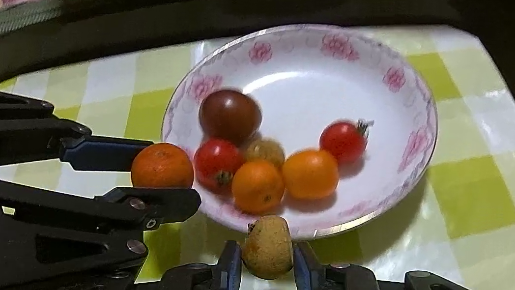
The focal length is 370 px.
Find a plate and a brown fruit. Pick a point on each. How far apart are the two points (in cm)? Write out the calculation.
Plate: pixel (415, 155), depth ≈ 20.9 cm
Brown fruit: pixel (268, 246), depth ≈ 13.7 cm
Difference across the image ≈ 9.6 cm
Depth difference = 20.9 - 13.7 = 7.2 cm
Straight-line distance = √(difference across the image² + depth difference²) = √(9.6² + 7.2²) = 12.0 cm
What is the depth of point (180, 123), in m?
0.252
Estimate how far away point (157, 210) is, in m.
0.149
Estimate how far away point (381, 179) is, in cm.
21.8
